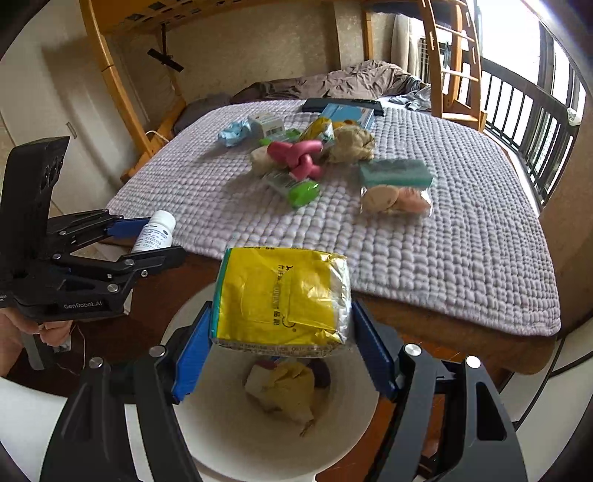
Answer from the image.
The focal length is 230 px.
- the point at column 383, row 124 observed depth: 33.2cm
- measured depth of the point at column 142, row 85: 151.1cm
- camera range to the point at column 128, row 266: 12.4cm
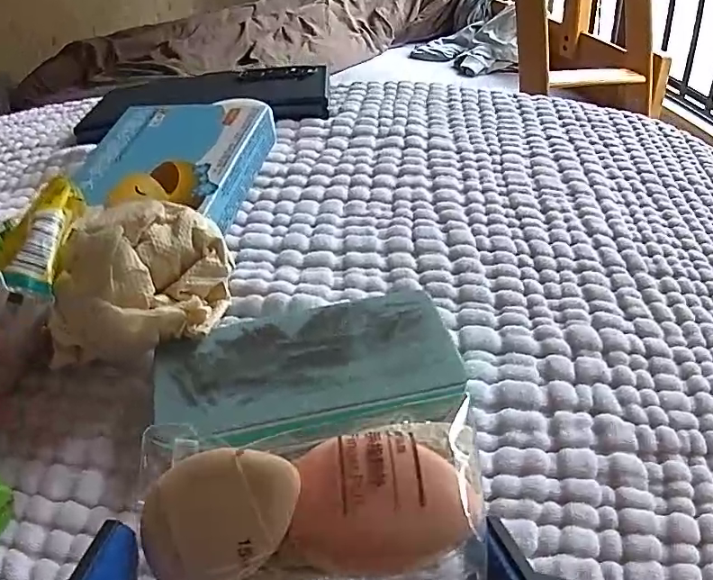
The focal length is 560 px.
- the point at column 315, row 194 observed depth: 25.3cm
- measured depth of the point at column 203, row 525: 9.8cm
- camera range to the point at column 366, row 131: 30.1cm
